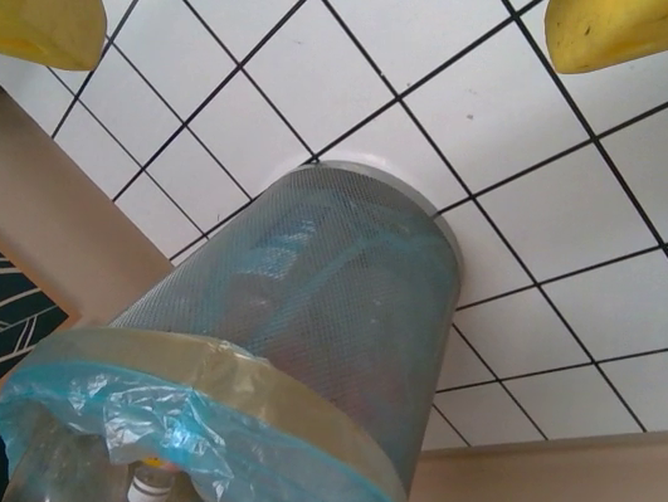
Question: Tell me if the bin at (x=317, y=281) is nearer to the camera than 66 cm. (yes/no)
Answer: Yes.

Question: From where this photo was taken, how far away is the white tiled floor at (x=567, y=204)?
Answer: The camera sees the white tiled floor at (x=567, y=204) at a depth of 37.4 cm.

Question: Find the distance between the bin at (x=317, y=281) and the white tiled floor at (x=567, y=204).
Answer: The estimated distance from the white tiled floor at (x=567, y=204) to the bin at (x=317, y=281) is 20.5 cm.

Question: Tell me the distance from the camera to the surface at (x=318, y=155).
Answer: In camera coordinates, the surface at (x=318, y=155) has a depth of 43.9 cm.

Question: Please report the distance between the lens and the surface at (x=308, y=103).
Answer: The depth of the surface at (x=308, y=103) is 41.1 cm.

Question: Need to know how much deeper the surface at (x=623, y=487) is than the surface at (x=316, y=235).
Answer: Behind the surface at (x=316, y=235), at a greater camera distance, sits the surface at (x=623, y=487), by 16.0 cm.

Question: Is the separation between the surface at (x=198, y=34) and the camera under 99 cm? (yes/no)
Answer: Yes.

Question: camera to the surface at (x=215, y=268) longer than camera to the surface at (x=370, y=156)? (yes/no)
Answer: No.

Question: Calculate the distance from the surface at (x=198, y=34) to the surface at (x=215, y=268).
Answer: As the crow flies, the surface at (x=198, y=34) to the surface at (x=215, y=268) is 22.0 cm.

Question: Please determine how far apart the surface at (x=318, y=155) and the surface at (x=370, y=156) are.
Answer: The segment joining the surface at (x=318, y=155) and the surface at (x=370, y=156) has a length of 4.9 cm.

